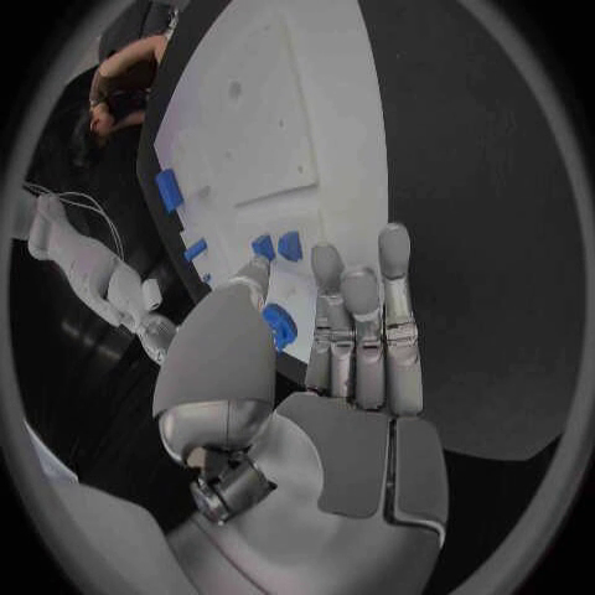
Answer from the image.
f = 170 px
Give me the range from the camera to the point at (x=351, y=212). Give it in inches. 4.5
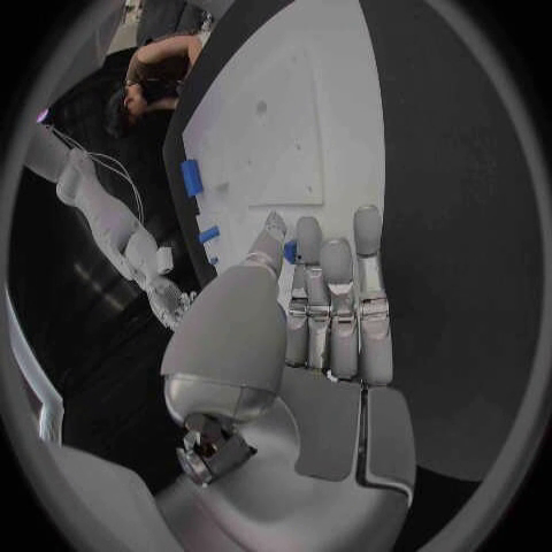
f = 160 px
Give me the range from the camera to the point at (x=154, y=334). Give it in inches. 41.7
